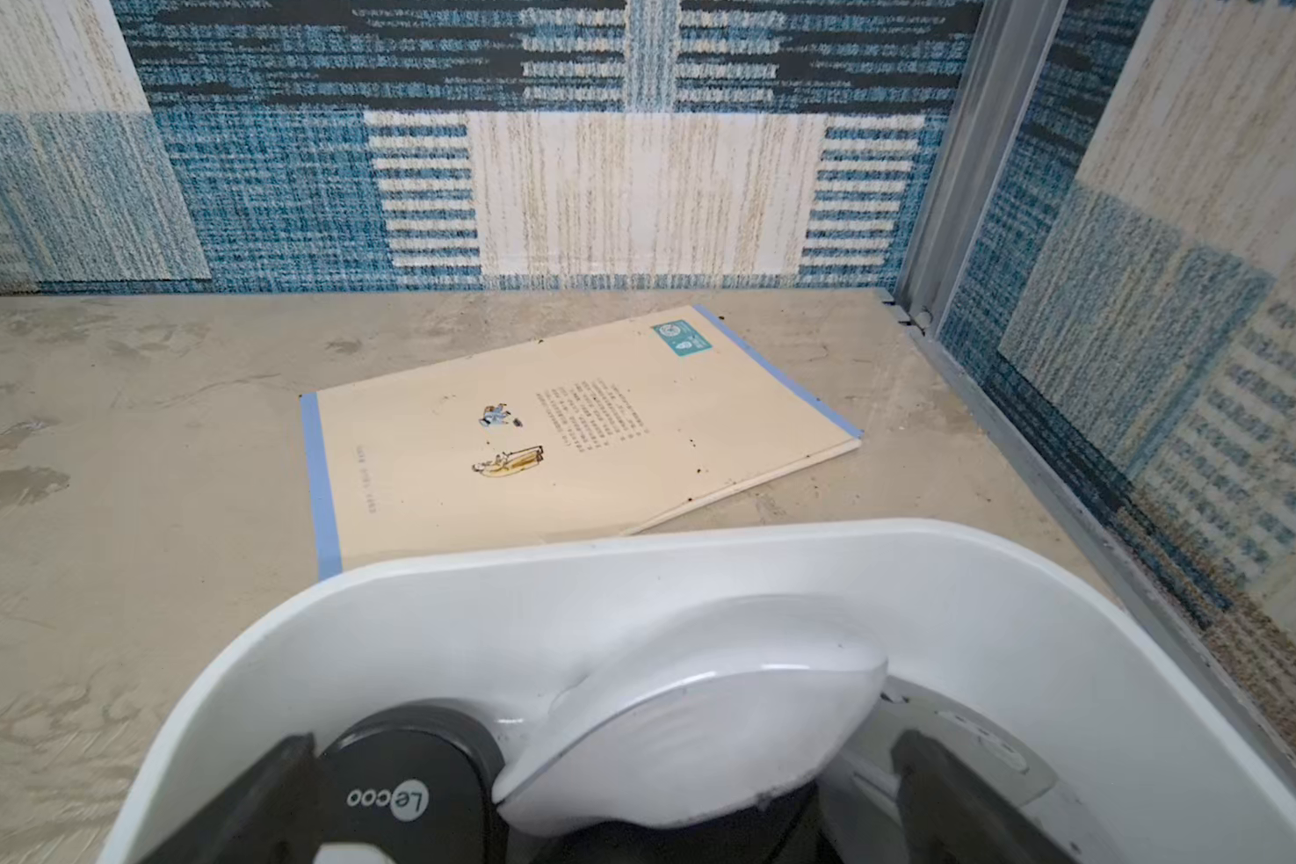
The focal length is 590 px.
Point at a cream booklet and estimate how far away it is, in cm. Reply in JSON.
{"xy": [586, 433], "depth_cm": 31.9}
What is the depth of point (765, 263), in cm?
48.7
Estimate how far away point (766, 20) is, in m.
0.391
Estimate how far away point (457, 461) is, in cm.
30.1
